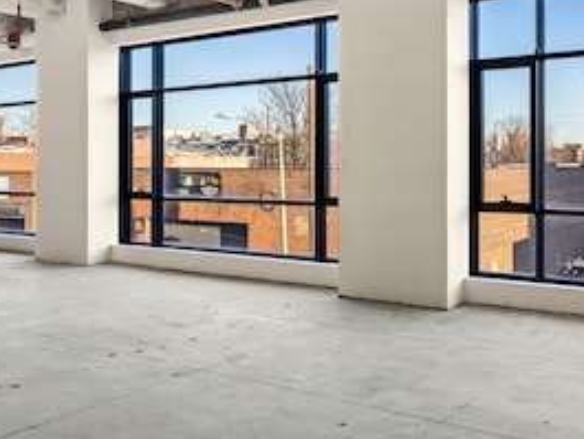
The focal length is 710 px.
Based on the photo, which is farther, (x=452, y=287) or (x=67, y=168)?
(x=67, y=168)

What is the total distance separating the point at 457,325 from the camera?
206 inches

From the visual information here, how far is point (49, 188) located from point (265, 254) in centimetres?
312

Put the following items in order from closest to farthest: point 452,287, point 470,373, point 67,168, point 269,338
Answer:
point 470,373
point 269,338
point 452,287
point 67,168

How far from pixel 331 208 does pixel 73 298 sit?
8.31 ft

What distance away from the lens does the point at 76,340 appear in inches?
191

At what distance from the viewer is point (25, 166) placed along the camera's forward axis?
1040cm

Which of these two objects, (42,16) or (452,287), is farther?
(42,16)

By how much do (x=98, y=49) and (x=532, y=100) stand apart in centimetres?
509

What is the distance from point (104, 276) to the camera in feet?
24.7

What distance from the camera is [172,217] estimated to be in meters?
8.36

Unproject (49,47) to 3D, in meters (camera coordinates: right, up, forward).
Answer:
(-2.97, 2.12, 8.64)

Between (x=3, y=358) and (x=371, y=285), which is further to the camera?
(x=371, y=285)

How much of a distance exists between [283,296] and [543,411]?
3.24 metres

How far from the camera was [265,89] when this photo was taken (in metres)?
7.56

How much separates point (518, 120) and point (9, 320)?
4.38 meters

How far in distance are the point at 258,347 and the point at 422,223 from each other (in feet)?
6.37

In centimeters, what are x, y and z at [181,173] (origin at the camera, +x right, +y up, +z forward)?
(-128, 56, 831)

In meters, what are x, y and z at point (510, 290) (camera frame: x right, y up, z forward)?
(1.78, -0.56, 5.80)

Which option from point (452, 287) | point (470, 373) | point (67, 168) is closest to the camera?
point (470, 373)

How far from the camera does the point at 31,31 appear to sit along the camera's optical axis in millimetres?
8918

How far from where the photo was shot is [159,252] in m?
8.09

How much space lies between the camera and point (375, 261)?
20.2 ft
